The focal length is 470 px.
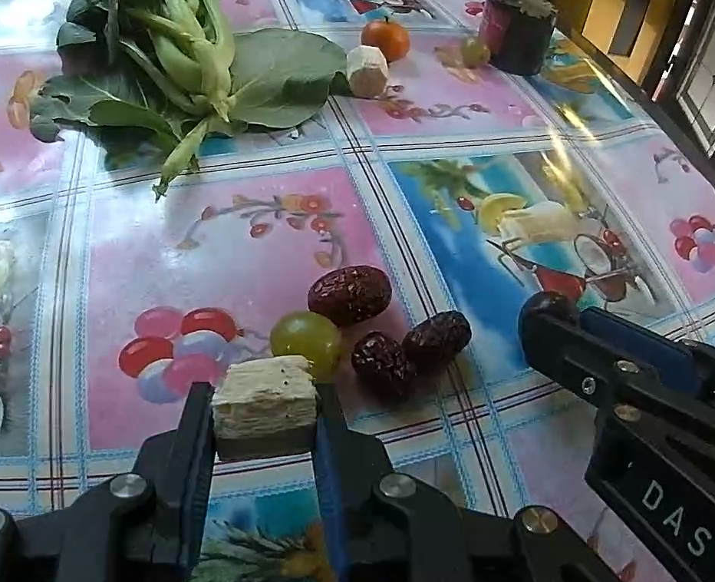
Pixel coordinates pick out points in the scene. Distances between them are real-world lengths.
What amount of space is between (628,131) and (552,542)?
0.996ft

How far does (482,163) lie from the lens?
23.9cm

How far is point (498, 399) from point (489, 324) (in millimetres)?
31

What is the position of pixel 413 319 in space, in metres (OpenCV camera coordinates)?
(0.022, 0.011, 0.180)

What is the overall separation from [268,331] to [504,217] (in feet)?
0.409

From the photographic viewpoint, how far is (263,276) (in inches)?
7.09

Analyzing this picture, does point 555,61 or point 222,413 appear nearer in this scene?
point 222,413

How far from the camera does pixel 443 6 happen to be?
14.24 inches

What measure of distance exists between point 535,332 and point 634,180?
17.0cm

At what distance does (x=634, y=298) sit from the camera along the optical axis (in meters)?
0.200

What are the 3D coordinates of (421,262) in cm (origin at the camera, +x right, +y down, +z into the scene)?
(2.7, -1.2, 19.5)

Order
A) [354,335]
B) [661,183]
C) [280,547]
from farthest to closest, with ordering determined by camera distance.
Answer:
[661,183] > [354,335] > [280,547]

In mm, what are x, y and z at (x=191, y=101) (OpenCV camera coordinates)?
(-83, -99, 221)

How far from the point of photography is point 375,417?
0.511 ft

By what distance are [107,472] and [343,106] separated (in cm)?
21.6

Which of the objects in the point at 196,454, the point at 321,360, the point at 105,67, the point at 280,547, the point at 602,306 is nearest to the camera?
the point at 196,454

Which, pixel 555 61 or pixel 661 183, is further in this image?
pixel 555 61

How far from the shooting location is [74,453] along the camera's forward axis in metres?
0.129

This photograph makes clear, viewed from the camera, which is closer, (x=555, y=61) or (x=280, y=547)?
(x=280, y=547)

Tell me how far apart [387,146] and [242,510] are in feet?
0.597

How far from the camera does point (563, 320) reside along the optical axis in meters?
0.152

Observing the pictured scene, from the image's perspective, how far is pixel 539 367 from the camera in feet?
0.508

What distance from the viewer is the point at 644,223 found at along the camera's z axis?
233mm
